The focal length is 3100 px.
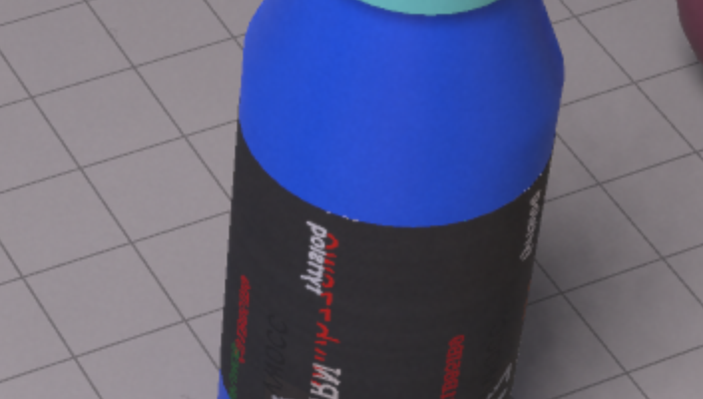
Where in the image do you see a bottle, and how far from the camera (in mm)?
[389, 176], 405 mm

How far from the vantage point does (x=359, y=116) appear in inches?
15.83

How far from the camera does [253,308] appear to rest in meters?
0.434

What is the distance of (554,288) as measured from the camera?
1.631 ft

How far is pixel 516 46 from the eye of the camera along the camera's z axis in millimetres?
405

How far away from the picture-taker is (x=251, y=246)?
0.428 m

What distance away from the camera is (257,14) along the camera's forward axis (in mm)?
418

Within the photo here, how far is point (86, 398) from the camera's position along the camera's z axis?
47.1 cm

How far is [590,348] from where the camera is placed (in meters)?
0.488

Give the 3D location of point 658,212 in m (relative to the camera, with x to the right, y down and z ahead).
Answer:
(0.050, 0.002, 0.512)
